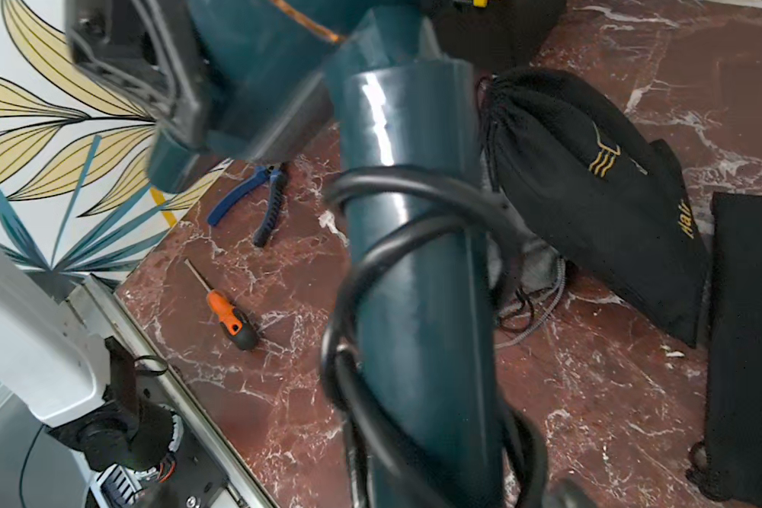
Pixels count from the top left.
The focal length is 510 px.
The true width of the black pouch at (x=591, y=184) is 11.9 centimetres.
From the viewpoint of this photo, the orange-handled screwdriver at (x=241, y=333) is 57.6 centimetres away.
